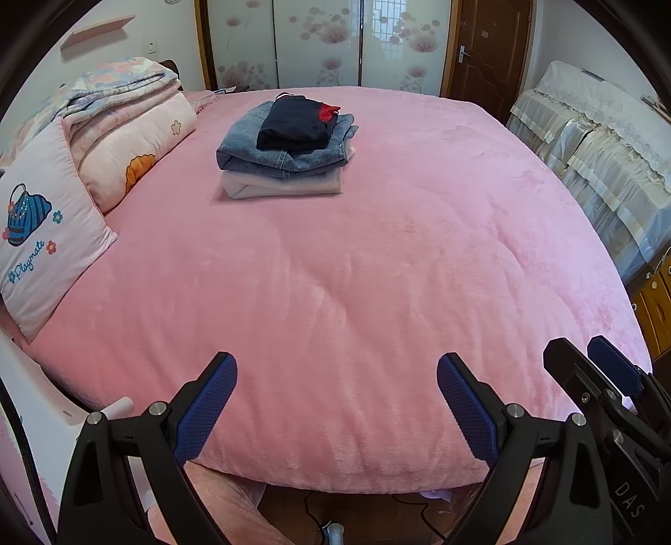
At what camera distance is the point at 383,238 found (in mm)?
423

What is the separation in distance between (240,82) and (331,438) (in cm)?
258.7

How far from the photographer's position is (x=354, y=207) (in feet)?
1.562

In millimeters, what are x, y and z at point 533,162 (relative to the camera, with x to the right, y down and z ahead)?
(753, -464, 679)

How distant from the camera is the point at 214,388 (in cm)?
8.7

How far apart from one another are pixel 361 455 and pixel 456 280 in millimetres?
283

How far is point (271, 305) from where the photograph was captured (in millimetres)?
350

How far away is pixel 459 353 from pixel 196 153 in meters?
0.879

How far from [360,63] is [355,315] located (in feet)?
7.139

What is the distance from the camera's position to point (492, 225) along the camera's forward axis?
46.0cm

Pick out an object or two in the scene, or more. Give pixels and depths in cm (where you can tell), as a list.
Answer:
- pink pillow (42, 247)
- pink bed (357, 294): 35.8 cm

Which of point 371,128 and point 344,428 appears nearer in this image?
point 344,428

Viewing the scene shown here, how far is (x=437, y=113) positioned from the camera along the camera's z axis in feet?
3.027

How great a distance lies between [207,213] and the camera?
479 mm

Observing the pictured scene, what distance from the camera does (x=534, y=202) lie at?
517 mm

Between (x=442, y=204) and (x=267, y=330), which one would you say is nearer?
(x=267, y=330)

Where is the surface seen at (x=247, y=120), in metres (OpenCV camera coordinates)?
(-0.196, -0.370, 0.474)

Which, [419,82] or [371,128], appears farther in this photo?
[419,82]
